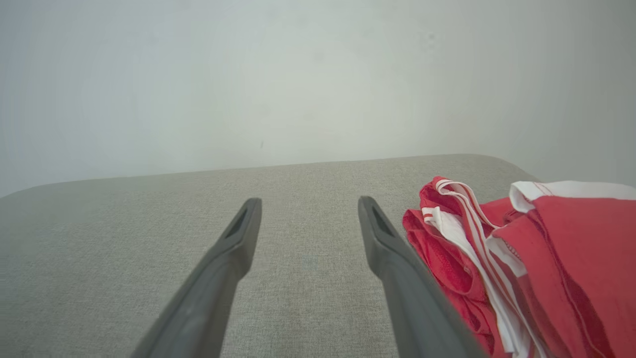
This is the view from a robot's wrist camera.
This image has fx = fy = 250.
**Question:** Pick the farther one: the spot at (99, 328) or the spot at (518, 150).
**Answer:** The spot at (518, 150)

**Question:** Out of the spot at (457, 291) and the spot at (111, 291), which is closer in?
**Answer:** The spot at (457, 291)

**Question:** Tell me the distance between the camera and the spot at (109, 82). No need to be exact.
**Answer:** 54 centimeters

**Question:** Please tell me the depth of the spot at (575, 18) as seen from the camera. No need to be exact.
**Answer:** 47 centimeters

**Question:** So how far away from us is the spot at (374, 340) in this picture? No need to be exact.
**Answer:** 18 centimeters

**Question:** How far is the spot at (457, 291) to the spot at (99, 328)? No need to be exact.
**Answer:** 29 centimeters

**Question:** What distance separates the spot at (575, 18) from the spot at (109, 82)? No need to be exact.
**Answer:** 104 centimeters

